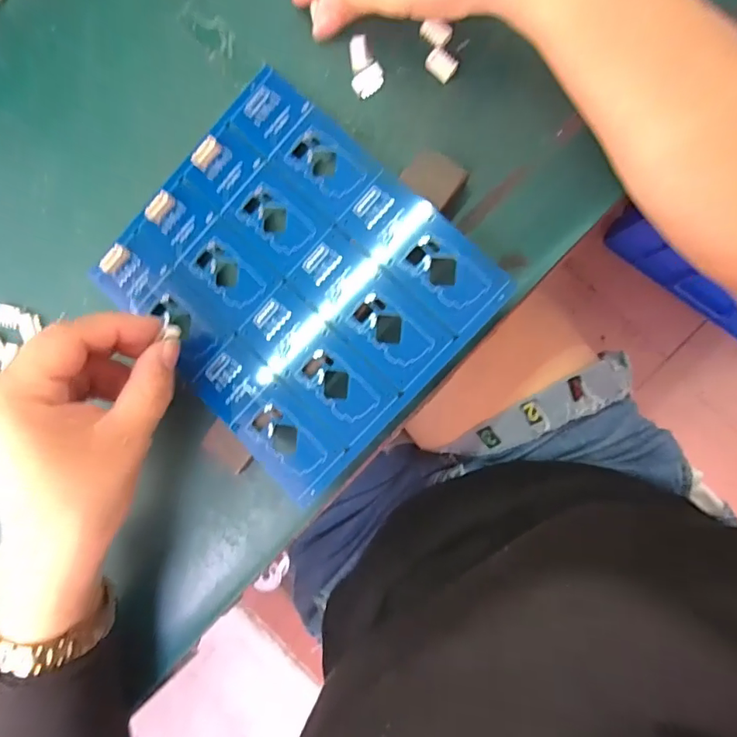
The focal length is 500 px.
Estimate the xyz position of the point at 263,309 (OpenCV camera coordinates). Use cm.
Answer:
(-5.8, -3.2, 27.4)

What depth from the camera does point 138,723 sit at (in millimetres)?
669

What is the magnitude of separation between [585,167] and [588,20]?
66 mm

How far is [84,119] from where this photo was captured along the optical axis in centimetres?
30.6

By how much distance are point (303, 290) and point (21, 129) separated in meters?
0.210

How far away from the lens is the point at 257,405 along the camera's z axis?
0.893ft

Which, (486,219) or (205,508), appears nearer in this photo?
(486,219)

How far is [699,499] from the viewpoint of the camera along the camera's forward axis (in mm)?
380

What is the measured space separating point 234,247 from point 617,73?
208 millimetres

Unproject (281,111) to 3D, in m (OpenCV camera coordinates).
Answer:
(-0.048, -0.143, 0.275)

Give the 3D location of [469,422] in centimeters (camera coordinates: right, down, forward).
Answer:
(8.4, 4.4, 41.0)

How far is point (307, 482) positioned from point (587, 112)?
0.234 m

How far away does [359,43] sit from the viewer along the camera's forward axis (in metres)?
0.271

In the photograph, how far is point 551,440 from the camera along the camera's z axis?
37.1cm

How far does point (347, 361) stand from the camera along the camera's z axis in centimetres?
26.2

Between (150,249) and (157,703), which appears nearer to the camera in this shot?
(150,249)

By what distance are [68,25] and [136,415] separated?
0.246m

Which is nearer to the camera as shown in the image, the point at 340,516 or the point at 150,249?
the point at 150,249

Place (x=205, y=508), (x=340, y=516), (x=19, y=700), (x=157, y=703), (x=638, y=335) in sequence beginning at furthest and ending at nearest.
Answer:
(x=638, y=335) > (x=157, y=703) > (x=340, y=516) > (x=205, y=508) > (x=19, y=700)

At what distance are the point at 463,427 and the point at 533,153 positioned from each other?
0.717 feet

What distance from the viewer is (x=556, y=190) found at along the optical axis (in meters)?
0.266

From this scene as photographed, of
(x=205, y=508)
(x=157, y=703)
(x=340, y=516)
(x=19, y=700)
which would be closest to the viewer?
(x=19, y=700)

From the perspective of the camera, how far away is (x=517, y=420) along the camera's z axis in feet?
1.225
